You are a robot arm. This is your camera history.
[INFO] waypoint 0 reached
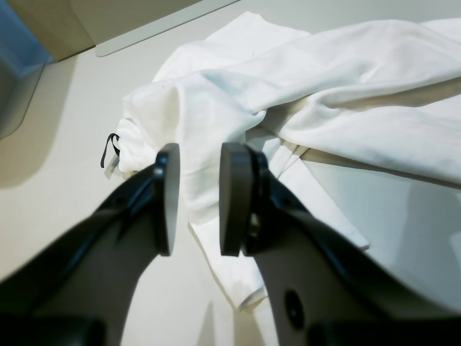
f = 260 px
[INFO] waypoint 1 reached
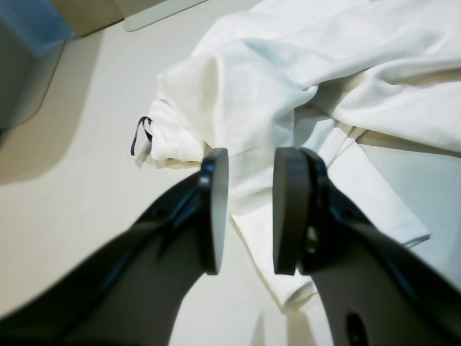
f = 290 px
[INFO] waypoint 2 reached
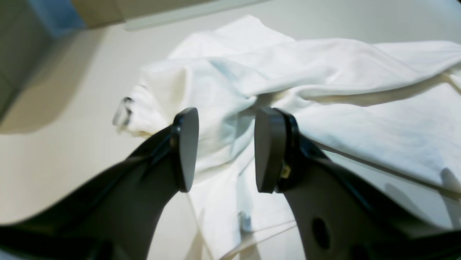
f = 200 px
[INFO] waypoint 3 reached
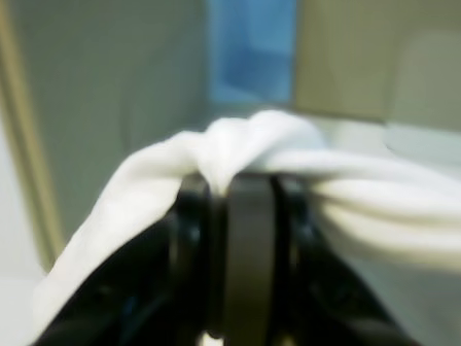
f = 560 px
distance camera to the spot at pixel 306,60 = 619 mm
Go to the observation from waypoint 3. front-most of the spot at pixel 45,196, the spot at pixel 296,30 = the spot at pixel 45,196
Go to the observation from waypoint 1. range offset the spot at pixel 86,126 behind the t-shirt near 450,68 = 220 mm
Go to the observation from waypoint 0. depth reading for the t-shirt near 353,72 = 281 mm
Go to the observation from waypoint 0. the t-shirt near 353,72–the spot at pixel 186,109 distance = 181 mm
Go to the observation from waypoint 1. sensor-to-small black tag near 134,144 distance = 374 mm
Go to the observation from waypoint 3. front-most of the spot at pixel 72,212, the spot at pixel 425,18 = the spot at pixel 72,212
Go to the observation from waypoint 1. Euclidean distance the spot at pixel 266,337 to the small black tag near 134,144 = 269 mm
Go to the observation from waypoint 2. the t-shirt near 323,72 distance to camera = 264 mm
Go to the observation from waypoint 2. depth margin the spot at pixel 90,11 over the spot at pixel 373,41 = 158 mm
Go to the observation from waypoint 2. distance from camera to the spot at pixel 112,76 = 402 mm
